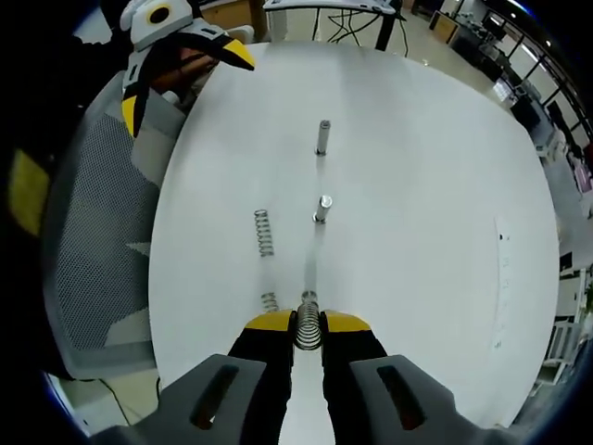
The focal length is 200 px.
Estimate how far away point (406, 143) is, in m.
0.255
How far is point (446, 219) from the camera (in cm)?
22.9
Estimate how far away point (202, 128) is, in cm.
25.9
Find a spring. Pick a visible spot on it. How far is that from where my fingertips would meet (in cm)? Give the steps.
Where the fingertips would meet: at (310, 316), depth: about 12.5 cm
Spring: at (262, 222), depth: about 22.1 cm
Ahead = object depth - fingertip depth = 22.1 - 12.5 = 9.6 cm
Right of the fingertips: about -5.2 cm
Down from the fingertips: about -6.7 cm
Total distance = sqrt(ahead^2 + right^2 + down^2) = sqrt(9.6^2 + (-5.2)^2 + (-6.7)^2) = 12.8 cm
